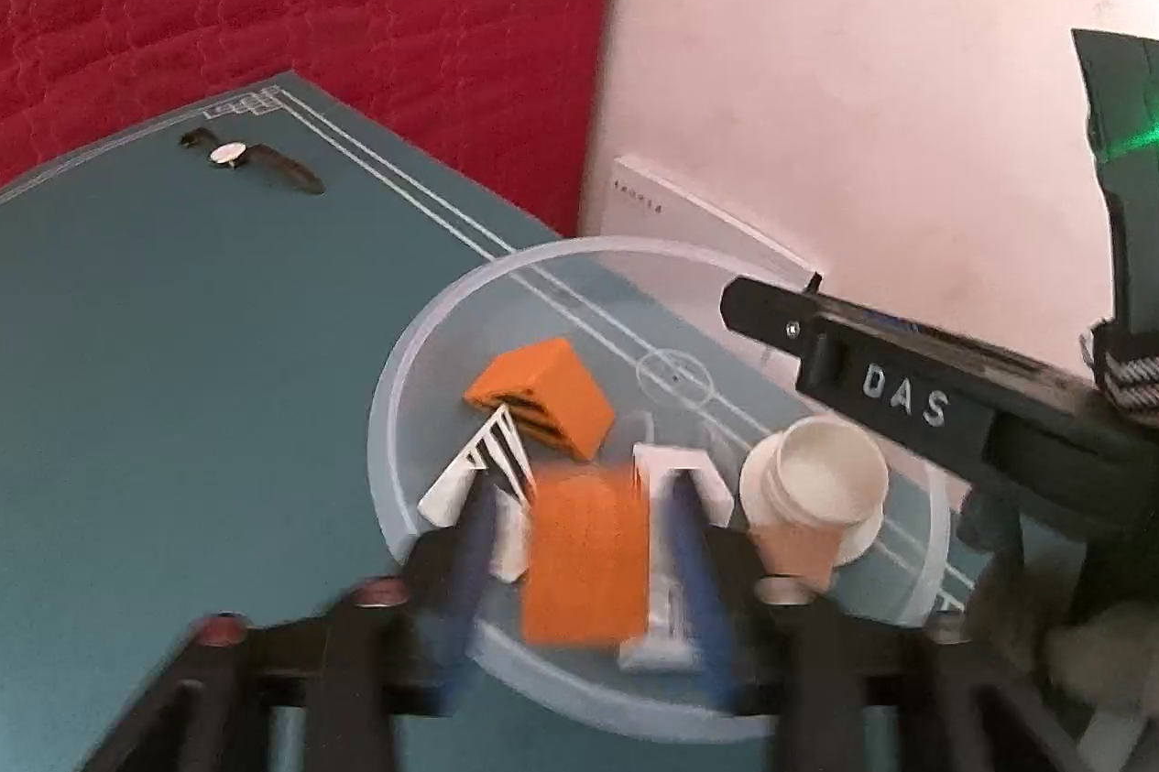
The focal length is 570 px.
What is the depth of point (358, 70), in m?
0.56
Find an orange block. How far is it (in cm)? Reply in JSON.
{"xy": [586, 584], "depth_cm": 11.2}
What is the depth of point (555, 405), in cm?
21.1
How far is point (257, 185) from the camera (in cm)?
33.1
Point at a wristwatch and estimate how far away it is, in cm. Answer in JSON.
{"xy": [230, 155], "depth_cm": 34.5}
